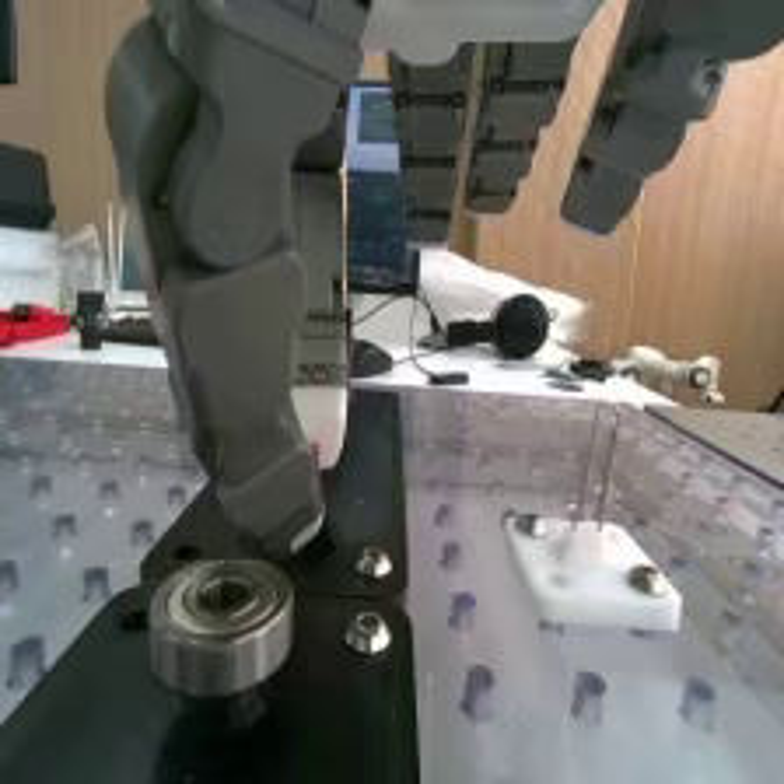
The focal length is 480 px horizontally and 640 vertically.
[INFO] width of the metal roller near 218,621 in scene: 0.9 inches
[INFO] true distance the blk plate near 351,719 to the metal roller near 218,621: 1.1 inches
